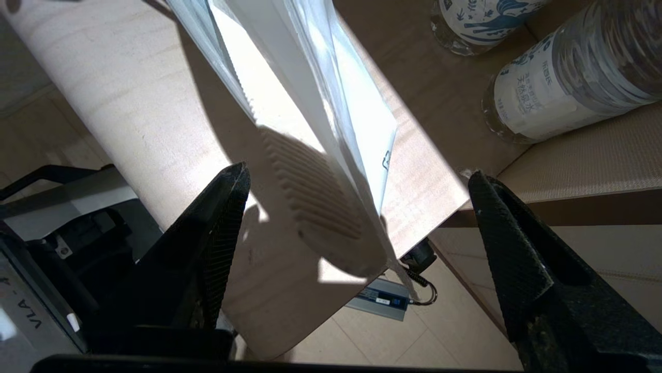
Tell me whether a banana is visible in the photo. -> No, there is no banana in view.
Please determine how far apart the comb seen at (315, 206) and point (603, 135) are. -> 193 millimetres
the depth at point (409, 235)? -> 253 millimetres
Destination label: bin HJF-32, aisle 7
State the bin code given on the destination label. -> HJF-32
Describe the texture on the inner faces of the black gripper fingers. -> Fine ridges
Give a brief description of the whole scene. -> Two black gripper fingers reach toward a light wooden surface, where a brown, ridged, comb-like item lies in a clear plastic bag. Clear bottles with printed labels stand at the upper right, and grey and black equipment is at the left. Bright light casts strong shadows across the wood.
